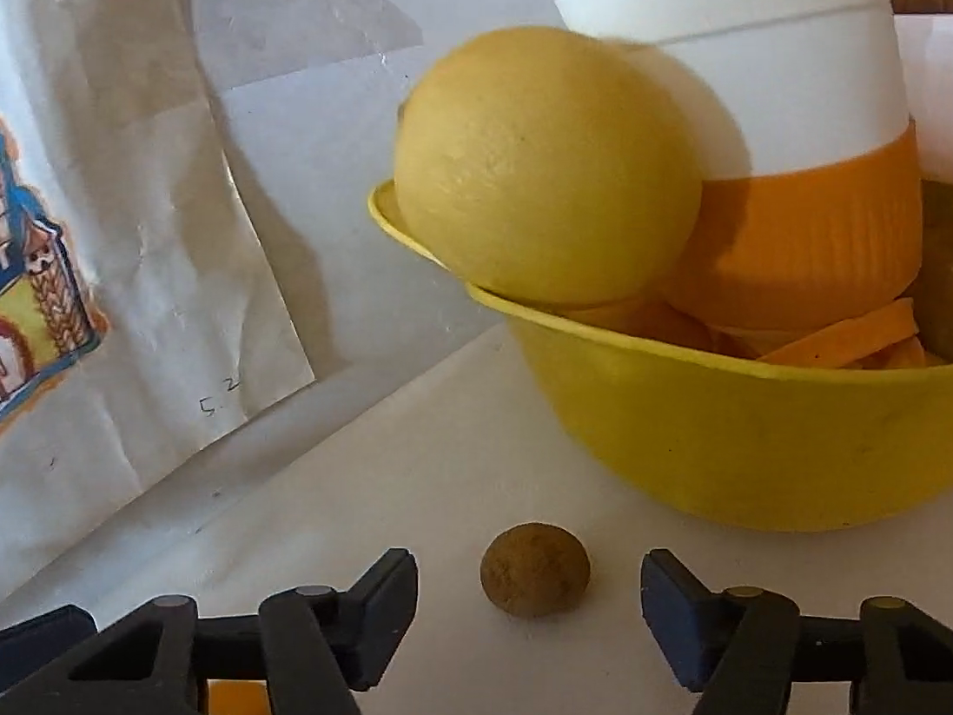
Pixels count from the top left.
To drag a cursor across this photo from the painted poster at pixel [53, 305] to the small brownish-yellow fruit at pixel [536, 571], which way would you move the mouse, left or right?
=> right
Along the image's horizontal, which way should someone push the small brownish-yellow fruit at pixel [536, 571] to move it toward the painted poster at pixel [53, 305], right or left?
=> left
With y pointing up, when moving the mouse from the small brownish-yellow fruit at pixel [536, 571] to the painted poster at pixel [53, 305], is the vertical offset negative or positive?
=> positive
